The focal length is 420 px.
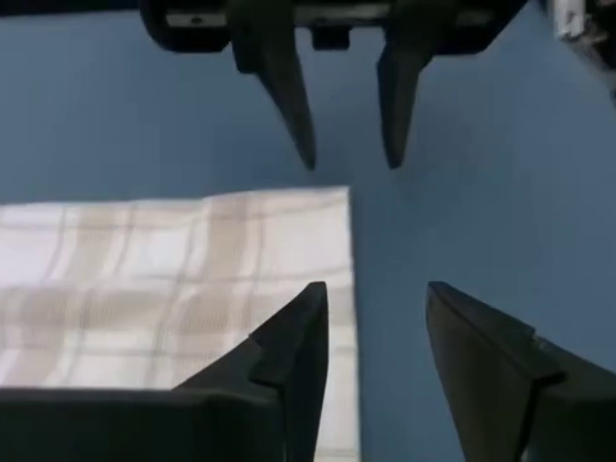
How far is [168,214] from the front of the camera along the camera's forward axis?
0.241m

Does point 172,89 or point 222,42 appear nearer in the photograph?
point 222,42

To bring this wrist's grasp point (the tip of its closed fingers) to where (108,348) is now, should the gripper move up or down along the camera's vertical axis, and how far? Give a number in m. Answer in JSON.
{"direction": "down", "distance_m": 0.033}

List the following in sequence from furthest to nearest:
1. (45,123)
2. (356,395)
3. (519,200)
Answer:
(45,123), (519,200), (356,395)

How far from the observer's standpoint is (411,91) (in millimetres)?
202

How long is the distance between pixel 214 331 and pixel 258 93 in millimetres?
195

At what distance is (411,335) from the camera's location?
17.5cm

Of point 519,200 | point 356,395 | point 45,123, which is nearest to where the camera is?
point 356,395

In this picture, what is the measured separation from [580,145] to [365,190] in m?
0.139

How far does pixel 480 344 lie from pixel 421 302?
0.117m

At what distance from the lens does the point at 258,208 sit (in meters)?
0.235

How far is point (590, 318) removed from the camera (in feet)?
0.562

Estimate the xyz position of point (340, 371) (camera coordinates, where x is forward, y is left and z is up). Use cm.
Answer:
(17.3, -1.4, -5.9)

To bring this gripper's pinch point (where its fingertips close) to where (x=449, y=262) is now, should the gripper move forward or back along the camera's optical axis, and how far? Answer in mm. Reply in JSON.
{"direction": "forward", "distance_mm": 90}

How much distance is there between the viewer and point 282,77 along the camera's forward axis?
0.650ft

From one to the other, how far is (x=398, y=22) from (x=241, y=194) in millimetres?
123

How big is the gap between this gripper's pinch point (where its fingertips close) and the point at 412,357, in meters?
0.073

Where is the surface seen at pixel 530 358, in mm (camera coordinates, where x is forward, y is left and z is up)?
(62, -35, -20)

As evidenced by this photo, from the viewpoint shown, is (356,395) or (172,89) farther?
(172,89)

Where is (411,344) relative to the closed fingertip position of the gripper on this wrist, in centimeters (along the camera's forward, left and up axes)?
(6.4, -2.6, -2.8)

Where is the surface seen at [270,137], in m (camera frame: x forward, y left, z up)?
(0.281, 0.025, 0.062)

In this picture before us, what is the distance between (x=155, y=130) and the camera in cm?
29.8

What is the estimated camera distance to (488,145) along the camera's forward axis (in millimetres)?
252

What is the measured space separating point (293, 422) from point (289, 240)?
15.9cm

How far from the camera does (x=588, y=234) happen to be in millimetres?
201

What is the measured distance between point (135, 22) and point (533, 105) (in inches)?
15.00
